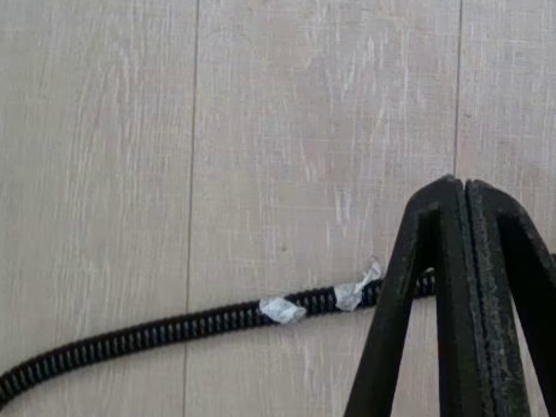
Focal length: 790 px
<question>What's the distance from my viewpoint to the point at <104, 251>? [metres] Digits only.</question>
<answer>0.634</answer>
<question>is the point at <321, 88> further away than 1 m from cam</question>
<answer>Nope</answer>
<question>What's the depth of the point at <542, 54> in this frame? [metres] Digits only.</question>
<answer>0.600</answer>
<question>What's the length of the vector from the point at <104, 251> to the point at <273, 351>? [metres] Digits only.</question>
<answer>0.152</answer>
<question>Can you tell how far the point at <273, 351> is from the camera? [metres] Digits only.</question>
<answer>0.619</answer>
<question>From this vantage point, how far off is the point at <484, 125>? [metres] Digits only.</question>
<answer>0.605</answer>
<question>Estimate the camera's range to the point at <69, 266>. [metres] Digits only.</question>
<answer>0.637</answer>
